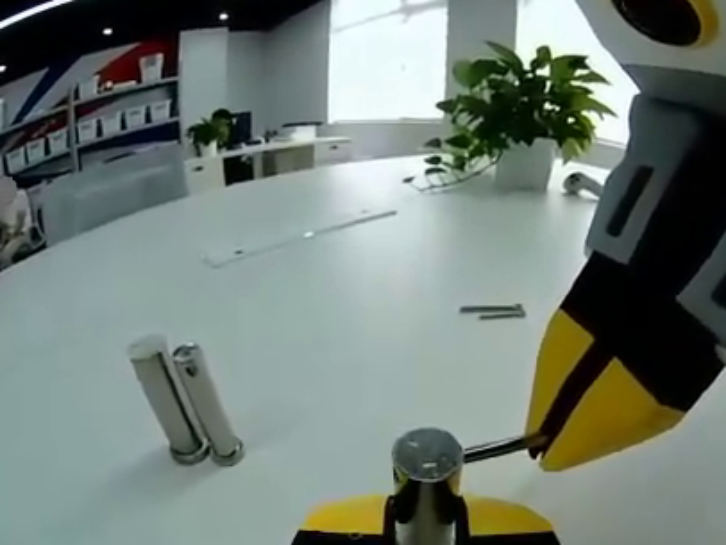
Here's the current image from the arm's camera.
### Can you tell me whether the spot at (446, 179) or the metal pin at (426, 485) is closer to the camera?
the metal pin at (426, 485)

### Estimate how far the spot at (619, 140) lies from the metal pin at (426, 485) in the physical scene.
256.4 cm

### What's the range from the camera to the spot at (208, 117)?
458.4 cm

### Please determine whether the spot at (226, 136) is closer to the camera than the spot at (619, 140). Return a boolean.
false

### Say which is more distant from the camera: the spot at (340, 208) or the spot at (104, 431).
the spot at (340, 208)

